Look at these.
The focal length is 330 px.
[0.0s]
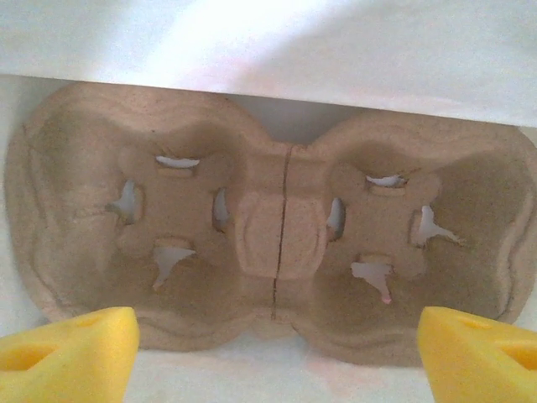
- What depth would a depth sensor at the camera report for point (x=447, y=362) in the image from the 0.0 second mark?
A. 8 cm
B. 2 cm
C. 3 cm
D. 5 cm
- A
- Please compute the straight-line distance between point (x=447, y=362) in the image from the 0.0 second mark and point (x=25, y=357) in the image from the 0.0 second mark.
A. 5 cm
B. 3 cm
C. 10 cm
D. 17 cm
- C
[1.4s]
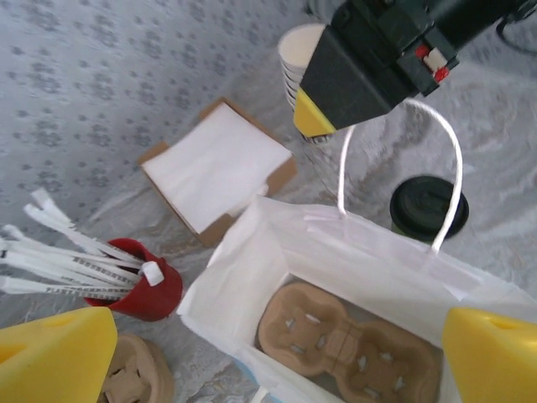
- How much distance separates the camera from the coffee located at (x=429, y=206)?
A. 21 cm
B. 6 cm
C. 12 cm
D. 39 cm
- D
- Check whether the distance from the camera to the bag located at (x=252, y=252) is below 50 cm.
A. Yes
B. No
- A
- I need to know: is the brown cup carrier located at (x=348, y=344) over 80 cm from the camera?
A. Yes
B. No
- B
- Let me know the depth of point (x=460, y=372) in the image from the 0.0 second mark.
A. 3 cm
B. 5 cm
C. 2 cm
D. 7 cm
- D
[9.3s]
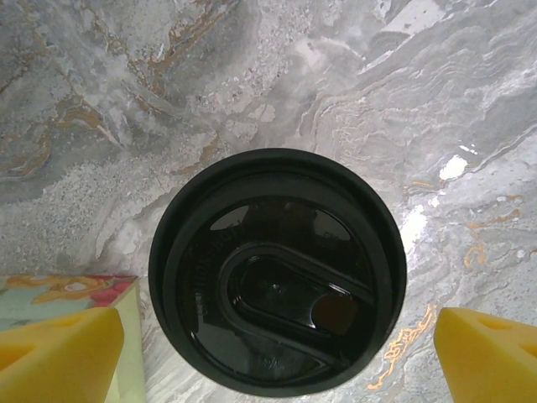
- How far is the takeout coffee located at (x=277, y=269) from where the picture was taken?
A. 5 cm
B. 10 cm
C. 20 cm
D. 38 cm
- B
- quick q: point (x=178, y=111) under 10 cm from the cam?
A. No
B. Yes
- A
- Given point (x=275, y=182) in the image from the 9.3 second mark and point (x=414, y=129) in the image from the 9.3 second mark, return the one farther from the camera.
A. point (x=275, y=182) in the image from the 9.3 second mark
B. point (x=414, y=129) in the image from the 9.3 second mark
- B
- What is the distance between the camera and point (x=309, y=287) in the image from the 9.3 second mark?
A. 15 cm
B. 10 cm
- B
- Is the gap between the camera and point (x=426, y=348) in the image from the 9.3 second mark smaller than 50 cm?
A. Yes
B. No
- A
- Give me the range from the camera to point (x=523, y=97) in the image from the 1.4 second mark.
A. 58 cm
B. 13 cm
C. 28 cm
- A
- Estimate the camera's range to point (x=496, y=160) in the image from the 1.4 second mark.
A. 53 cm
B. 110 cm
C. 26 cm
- A
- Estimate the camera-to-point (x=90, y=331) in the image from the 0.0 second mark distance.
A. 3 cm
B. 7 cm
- B
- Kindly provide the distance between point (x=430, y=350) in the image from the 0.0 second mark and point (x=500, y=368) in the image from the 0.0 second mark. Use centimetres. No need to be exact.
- 3 cm
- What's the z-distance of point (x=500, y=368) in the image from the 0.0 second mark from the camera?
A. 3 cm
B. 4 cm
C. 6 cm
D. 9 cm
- C
